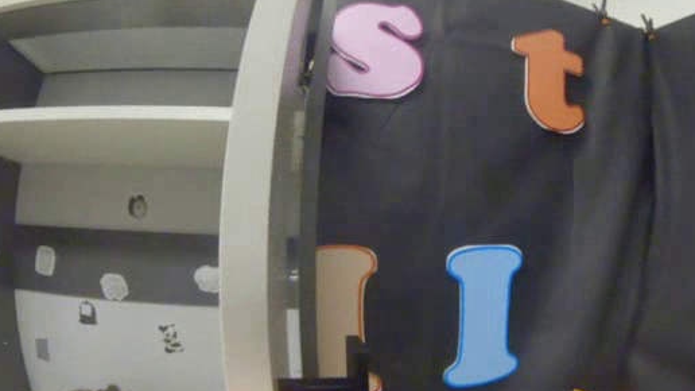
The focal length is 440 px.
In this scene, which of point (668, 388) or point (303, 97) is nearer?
point (303, 97)

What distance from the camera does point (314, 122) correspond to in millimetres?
408

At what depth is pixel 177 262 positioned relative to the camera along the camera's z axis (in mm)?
630

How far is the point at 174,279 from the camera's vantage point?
625 mm

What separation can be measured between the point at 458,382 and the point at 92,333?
2.213 ft

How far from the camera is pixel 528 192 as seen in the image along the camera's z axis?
79.6 centimetres

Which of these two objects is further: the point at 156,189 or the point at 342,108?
the point at 342,108

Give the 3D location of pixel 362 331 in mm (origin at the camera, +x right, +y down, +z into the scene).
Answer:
(21, 272, 737)

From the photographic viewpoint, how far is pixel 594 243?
0.769 m

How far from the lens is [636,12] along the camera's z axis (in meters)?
0.984

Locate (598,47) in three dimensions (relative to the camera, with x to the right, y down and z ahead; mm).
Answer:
(581, -422, 862)

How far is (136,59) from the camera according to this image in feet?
1.976

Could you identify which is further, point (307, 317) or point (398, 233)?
point (398, 233)

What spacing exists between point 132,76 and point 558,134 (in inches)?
32.51

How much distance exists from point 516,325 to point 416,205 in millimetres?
338

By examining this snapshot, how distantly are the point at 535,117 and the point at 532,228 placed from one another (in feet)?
0.844

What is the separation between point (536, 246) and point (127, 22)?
2.709 feet

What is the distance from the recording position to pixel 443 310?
75.8 centimetres

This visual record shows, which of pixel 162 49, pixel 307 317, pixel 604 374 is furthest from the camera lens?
pixel 604 374

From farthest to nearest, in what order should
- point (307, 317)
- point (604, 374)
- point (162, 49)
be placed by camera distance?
point (604, 374)
point (162, 49)
point (307, 317)

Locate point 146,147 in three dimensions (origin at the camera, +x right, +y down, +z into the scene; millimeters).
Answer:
(-259, -70, 509)

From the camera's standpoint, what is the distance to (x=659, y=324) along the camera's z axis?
2.223ft

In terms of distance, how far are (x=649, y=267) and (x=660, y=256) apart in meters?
0.040
